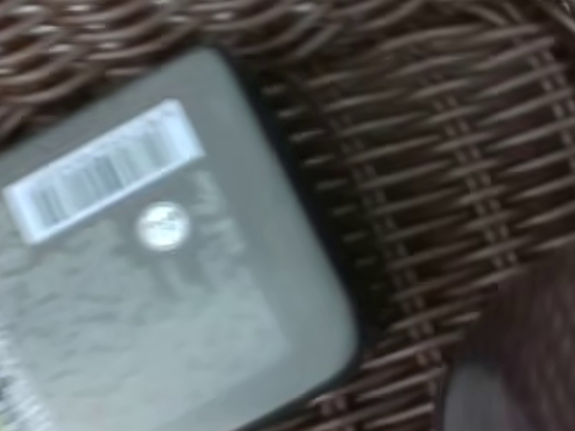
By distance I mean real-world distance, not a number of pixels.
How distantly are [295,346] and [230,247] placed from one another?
2.0cm

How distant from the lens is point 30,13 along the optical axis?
0.201m

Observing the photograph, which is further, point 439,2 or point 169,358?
point 439,2

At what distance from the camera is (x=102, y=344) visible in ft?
0.604

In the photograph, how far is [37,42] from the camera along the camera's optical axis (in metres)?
0.208

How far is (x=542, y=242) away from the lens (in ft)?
0.697

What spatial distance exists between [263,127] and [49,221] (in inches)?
1.57

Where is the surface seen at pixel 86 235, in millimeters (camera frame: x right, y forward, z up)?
(-34, 187, -4)

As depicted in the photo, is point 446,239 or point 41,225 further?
point 446,239

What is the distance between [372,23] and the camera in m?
0.217

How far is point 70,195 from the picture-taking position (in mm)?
188

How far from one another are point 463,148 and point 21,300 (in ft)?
0.297

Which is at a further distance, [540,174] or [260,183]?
[540,174]

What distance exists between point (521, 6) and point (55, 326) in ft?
0.365

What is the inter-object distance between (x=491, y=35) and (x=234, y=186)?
6.9 centimetres

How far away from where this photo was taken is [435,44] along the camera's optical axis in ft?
0.717

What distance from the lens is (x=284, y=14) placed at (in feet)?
0.686

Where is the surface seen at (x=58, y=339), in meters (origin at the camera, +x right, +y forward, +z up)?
(-0.039, 0.186, -0.021)

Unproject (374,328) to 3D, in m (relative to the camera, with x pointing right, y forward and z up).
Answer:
(0.015, 0.189, -0.020)

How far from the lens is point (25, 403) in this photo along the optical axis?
0.186 meters
